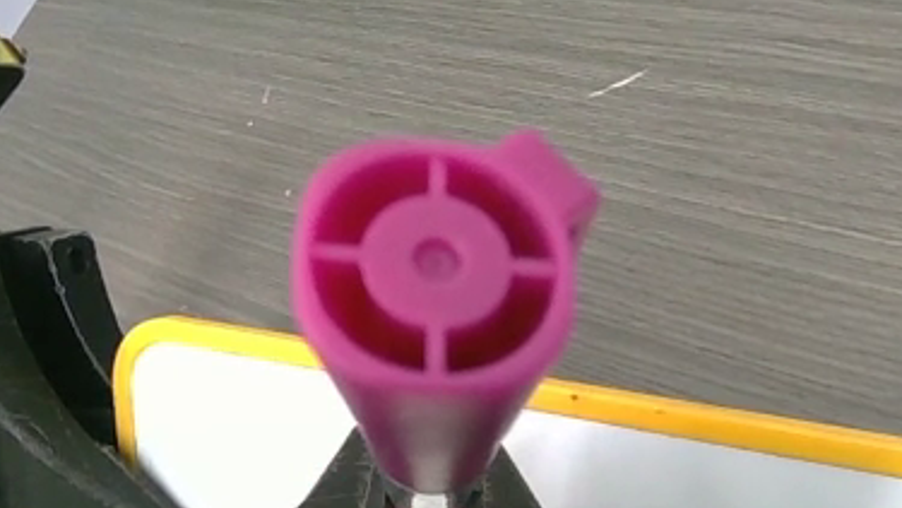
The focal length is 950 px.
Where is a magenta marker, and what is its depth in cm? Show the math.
Pixel: (434, 249)
Opposite edges: (293, 276), (568, 333)
Size in the image = √((568 - 293)² + (333 - 276)²) = 281 px
Real size ≈ 1.6 cm
Depth = focal length · real size / size in the image = 950 · 1.6 / 281 = 5.4 cm
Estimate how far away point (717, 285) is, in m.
0.334
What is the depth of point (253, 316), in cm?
42.1
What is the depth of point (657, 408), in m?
0.170
